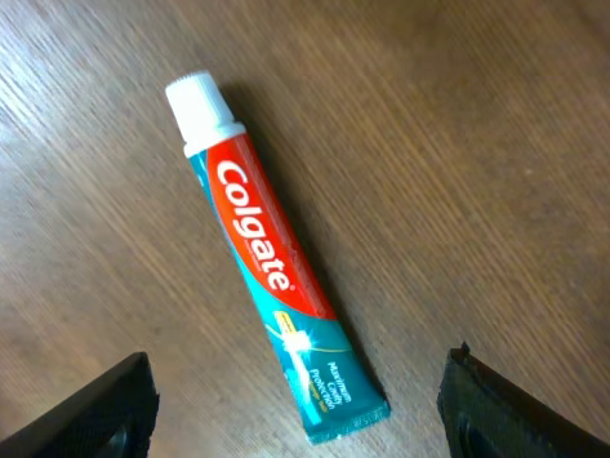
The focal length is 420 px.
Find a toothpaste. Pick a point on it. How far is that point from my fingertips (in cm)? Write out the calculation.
Where the fingertips would meet: at (297, 375), depth ≈ 9.5 cm
Toothpaste: at (342, 404), depth ≈ 16.0 cm
Forward = object depth − fingertip depth = 16.0 − 9.5 = 6.5 cm
Right of the fingertips ≈ 1.7 cm
Down from the fingertips ≈ 3.4 cm
Straight-line distance = √(forward² + right² + down²) = √(6.5² + 1.7² + 3.4²) = 7.5 cm
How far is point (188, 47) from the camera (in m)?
0.150
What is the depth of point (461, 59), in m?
0.138
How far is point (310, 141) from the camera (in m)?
0.150
